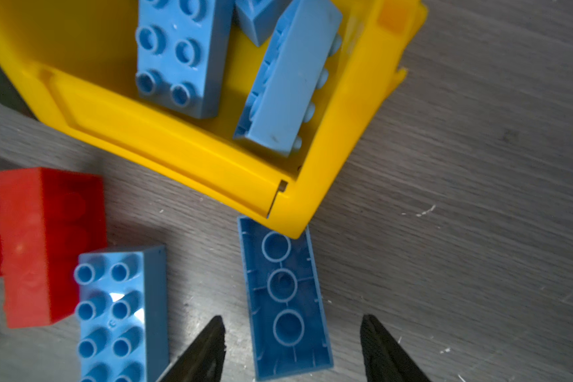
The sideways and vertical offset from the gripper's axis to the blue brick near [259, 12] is 1cm left and 11cm up.
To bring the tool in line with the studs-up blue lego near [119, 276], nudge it left.
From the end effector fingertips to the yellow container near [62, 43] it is 13cm.
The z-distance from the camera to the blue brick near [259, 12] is 10cm.
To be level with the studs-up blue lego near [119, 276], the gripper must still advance 2cm.
